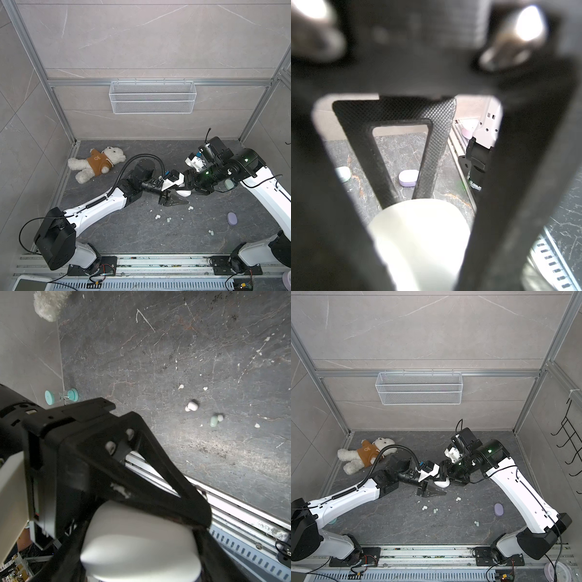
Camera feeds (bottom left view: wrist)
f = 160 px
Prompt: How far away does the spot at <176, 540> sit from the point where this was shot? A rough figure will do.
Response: about 3 inches

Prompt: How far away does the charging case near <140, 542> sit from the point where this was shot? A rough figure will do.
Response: about 3 inches

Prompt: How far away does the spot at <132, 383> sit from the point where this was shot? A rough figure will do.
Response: about 17 inches

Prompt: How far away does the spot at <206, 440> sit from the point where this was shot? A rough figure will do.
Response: about 14 inches

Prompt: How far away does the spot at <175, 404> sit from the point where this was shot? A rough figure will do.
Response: about 15 inches

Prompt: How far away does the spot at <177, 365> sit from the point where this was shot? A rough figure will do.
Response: about 14 inches

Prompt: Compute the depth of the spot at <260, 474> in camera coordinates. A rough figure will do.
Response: about 12 inches

